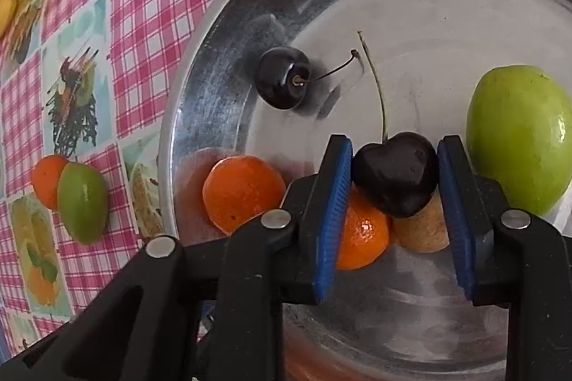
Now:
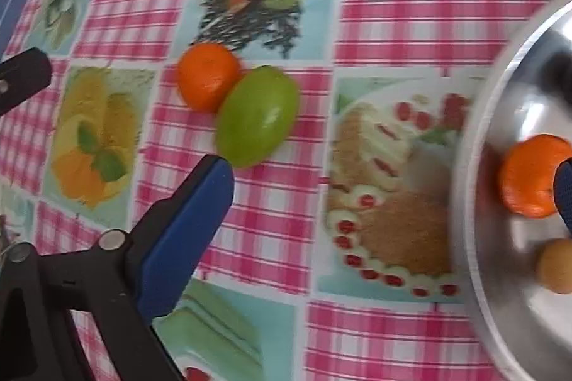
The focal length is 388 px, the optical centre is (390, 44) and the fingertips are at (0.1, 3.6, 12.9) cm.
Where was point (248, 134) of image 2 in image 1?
[81, 218]
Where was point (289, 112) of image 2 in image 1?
[98, 191]
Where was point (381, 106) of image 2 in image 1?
[148, 163]
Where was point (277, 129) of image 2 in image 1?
[94, 207]
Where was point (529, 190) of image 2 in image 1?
[221, 219]
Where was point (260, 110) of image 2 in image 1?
[77, 198]
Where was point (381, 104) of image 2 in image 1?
[147, 161]
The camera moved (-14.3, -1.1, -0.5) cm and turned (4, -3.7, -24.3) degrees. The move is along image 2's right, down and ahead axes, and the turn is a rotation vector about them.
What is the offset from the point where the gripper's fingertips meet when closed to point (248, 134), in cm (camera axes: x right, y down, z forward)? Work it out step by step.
Match in image 1: (81, 218)
Lens distortion: too large to triangulate
Depth by eye ~ 17.0 cm
Right of the camera ~ -6.6 cm
Down from the camera ~ 4.2 cm
Offset = (right, down, depth) - fingertips = (-6.6, 4.2, 17.0) - (0.1, 3.6, 12.9) = (-6.7, 0.6, 4.1) cm
Is that point where the fingertips would close? no
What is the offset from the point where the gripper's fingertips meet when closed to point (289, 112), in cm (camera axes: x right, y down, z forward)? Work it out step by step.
Match in image 1: (98, 191)
Lens distortion: too large to triangulate
Depth by eye ~ 17.8 cm
Right of the camera ~ -4.8 cm
Down from the camera ~ 3.2 cm
Offset = (right, down, depth) - fingertips = (-4.8, 3.2, 17.8) - (0.1, 3.6, 12.9) = (-4.9, -0.4, 4.9) cm
Is that point where the fingertips would close? no
